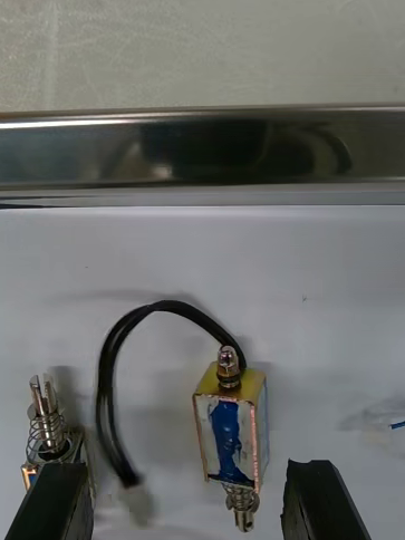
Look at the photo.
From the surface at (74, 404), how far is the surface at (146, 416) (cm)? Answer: Close to 2.1 cm.
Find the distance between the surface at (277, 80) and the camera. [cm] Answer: Roughly 9.5 cm.
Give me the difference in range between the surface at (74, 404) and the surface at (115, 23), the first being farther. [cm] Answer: My estimate is 3.3 cm.
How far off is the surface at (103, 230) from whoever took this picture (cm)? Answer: 10.4 cm, roughly.
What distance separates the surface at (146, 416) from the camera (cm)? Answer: I'd say 12.5 cm.
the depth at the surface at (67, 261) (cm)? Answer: About 10.7 cm from the camera.
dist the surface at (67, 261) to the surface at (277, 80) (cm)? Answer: ~6.4 cm
